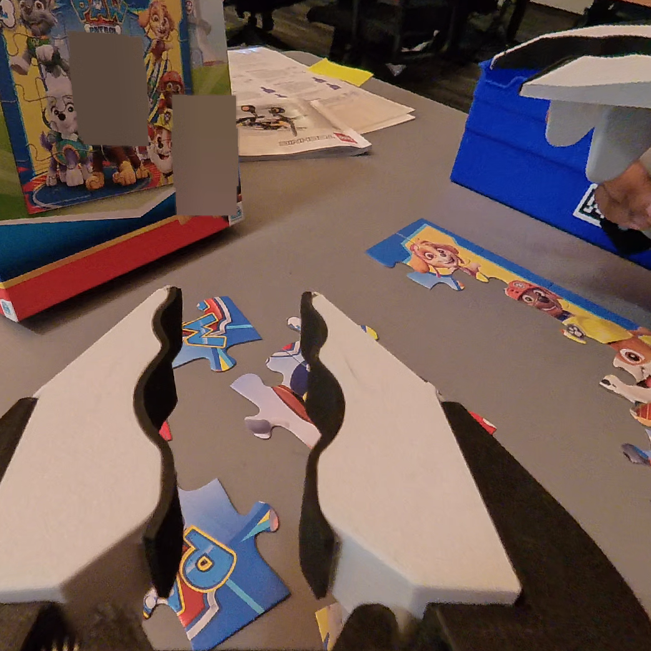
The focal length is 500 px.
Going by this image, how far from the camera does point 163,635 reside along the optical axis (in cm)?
16.7

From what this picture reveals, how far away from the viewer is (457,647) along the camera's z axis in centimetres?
5.9

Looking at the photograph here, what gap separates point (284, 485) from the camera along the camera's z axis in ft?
0.739

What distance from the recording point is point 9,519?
0.064 metres

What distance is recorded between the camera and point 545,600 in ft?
0.216

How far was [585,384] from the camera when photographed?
1.084 feet

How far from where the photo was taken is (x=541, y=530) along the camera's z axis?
0.246 feet

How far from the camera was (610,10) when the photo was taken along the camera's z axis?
1.719 metres

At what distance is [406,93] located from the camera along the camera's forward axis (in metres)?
0.730
